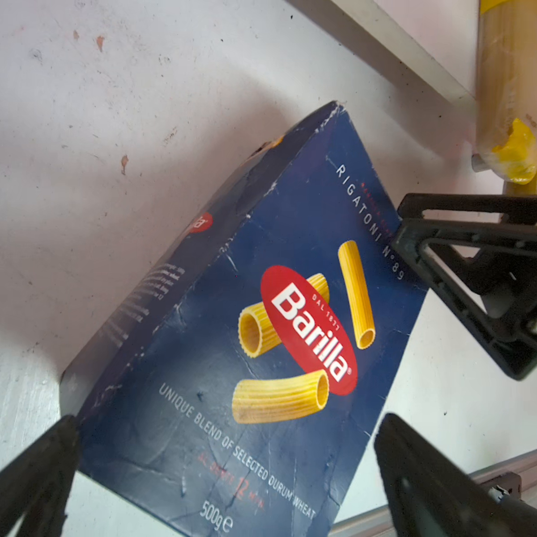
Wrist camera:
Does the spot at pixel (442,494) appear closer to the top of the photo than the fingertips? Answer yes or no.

No.

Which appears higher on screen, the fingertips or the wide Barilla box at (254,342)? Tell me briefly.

In the image, the wide Barilla box at (254,342) appears higher than the fingertips.

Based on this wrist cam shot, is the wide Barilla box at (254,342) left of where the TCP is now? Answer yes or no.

No.

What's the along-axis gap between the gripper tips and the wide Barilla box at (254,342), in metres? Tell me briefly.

About 0.046 meters, forward only.

